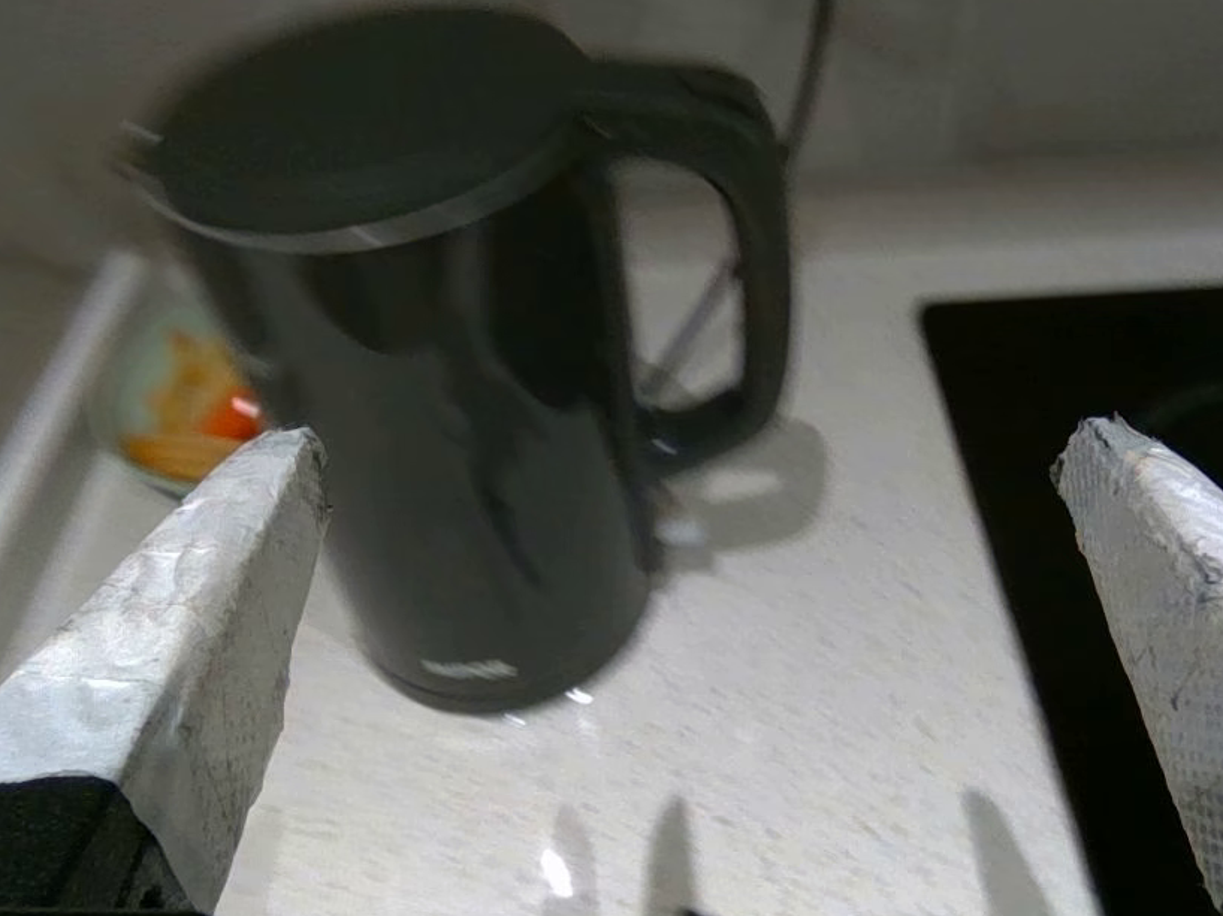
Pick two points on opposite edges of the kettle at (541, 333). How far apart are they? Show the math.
True size ~ 23.3 cm
Endpoints: (383, 12), (655, 562)
Size in the image = sqrt((655 - 383)**2 + (562 - 12)**2) = 614 px
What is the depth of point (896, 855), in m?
0.366
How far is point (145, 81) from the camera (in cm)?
53.7
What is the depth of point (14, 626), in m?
0.465
